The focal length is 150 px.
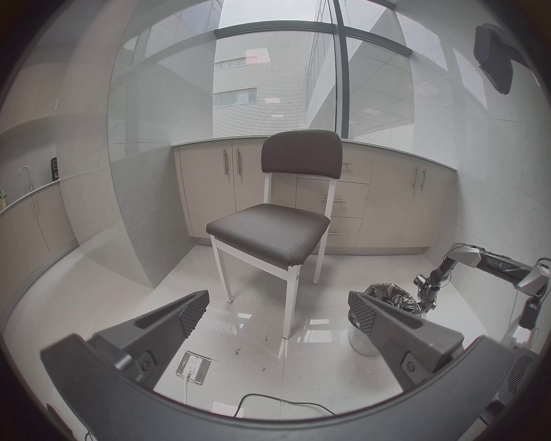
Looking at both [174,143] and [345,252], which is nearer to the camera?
[174,143]

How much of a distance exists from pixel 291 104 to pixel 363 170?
861mm

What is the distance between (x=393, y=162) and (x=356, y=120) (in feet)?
1.877

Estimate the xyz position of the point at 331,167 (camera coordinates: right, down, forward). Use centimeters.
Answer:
(22.7, -21.4, 56.0)

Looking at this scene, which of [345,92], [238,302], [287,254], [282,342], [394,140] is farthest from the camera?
[394,140]

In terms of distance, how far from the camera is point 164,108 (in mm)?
618

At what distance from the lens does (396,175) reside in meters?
0.742

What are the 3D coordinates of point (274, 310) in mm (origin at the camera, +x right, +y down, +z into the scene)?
(-5, 442, 658)

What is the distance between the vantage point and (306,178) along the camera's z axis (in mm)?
822

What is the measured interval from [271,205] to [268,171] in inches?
6.70

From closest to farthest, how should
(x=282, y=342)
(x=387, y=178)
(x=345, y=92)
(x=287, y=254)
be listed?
1. (x=287, y=254)
2. (x=282, y=342)
3. (x=387, y=178)
4. (x=345, y=92)

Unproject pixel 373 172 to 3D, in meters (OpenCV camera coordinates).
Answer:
(0.579, -0.285, 0.756)

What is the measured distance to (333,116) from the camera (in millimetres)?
1094

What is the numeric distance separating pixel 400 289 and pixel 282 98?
59.78 inches

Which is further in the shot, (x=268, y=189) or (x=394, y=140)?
(x=394, y=140)

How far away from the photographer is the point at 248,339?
1.699 feet

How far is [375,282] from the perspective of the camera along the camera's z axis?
2.646ft

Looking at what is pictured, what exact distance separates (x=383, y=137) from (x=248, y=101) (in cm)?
123.3

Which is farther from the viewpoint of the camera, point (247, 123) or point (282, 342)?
point (247, 123)

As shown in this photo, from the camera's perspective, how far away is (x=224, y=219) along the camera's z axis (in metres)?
0.536

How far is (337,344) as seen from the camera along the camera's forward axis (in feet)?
1.585

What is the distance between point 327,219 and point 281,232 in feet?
0.830

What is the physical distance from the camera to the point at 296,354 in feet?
1.507
